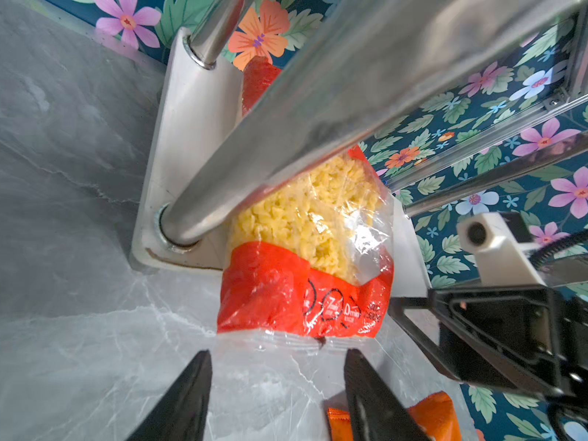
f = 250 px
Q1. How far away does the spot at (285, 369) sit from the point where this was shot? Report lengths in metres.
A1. It's 0.25 metres away.

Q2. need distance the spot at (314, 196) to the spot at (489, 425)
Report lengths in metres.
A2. It's about 0.82 metres.

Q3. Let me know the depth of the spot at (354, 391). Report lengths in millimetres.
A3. Depth: 86 millimetres.

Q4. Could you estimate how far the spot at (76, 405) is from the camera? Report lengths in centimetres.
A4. Maybe 13 centimetres.

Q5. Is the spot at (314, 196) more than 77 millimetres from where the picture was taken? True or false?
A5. true

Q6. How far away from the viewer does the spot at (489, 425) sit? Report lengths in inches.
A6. I'd estimate 25 inches.

